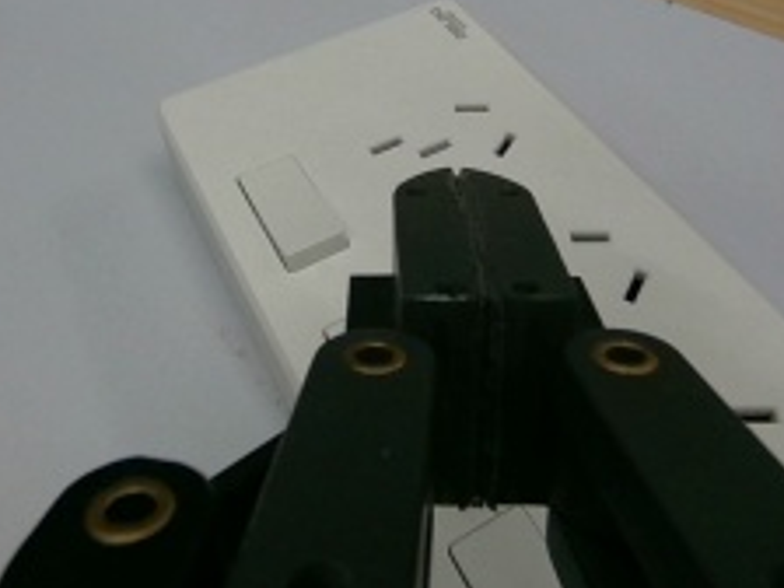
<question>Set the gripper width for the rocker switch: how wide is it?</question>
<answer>14 millimeters.</answer>
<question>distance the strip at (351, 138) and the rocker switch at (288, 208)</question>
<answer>24 millimeters.</answer>
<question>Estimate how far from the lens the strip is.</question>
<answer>174 millimeters.</answer>
